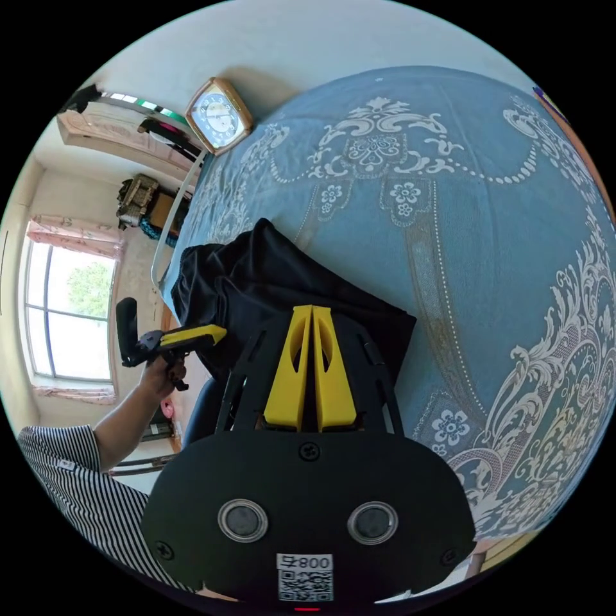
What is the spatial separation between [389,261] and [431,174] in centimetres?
17.9

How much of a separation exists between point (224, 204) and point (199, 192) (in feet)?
2.056

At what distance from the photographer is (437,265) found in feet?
0.645

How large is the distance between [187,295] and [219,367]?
33.3cm

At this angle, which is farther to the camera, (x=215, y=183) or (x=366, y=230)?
(x=215, y=183)

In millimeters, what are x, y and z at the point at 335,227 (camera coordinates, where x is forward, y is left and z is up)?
(295, -44, 150)

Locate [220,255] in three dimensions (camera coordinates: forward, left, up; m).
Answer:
(0.451, 0.249, 0.160)

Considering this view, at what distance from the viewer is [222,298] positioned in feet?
1.434

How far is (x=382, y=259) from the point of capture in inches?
9.52

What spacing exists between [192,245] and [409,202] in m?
0.937

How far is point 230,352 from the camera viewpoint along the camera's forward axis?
16.01 inches

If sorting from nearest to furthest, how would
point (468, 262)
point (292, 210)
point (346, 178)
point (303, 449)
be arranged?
point (303, 449) → point (468, 262) → point (346, 178) → point (292, 210)

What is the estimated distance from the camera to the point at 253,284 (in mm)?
359

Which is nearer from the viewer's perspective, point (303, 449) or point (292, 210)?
point (303, 449)

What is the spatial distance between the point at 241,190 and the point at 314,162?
0.329 meters

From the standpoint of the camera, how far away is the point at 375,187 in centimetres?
25.8

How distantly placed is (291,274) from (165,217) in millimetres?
3081

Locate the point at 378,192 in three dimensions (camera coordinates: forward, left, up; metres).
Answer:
(0.254, -0.116, 0.203)

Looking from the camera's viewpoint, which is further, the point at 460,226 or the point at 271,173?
the point at 271,173

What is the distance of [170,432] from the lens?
119.65 inches

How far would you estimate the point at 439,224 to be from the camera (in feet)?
0.645

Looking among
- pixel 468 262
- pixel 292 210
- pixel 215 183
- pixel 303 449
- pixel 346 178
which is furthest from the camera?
pixel 215 183

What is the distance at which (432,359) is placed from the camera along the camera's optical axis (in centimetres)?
18.9
